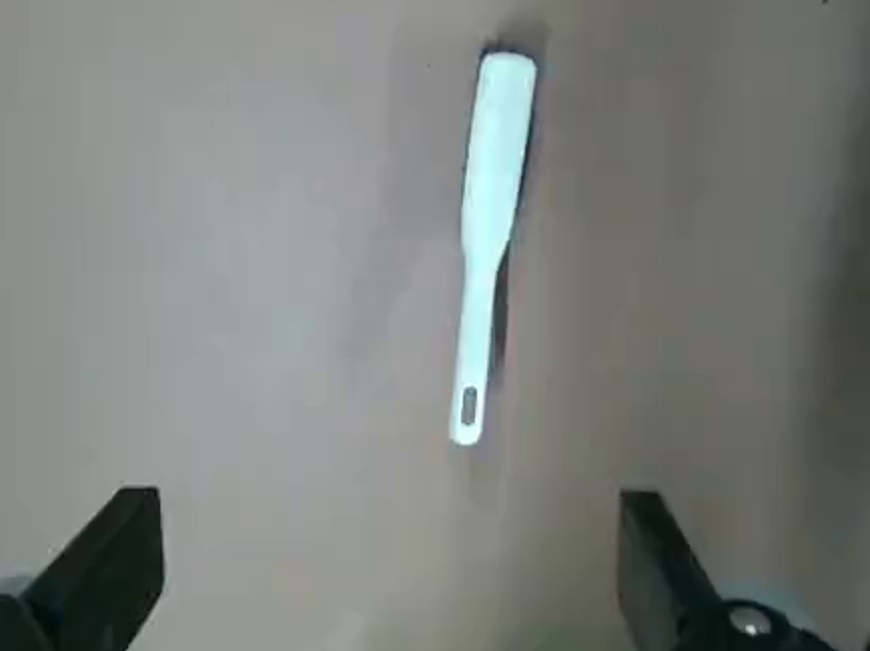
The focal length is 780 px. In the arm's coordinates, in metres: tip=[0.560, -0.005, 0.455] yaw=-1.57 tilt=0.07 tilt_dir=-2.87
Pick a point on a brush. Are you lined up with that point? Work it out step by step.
Brush: at (506, 75)
Spot straight below the gripper: (425, 205)
Gap right in the image ≈ 0.056 m
Gap up in the image ≈ 0.096 m
Image right, in the arm's axes = (cos(yaw), sin(yaw)) = (cos(-1.57), sin(-1.57)) = (0.001, -1.000)
Image up, in the arm's axes = (-sin(yaw), cos(yaw)) = (1.000, 0.001)
Move = gap right · image right + gap up · image up = 0.056 · (0.001, -1.000) + 0.096 · (1.000, 0.001) = (0.096, -0.056) m
Target = tip + move = (0.560, -0.005) + (0.096, -0.056) = (0.656, -0.061) m
Length of the move = √(0.096² + (-0.056)²) = 0.111 m
Lined up (within 0.02 m)? 0.111 ≥ 0.02, so no
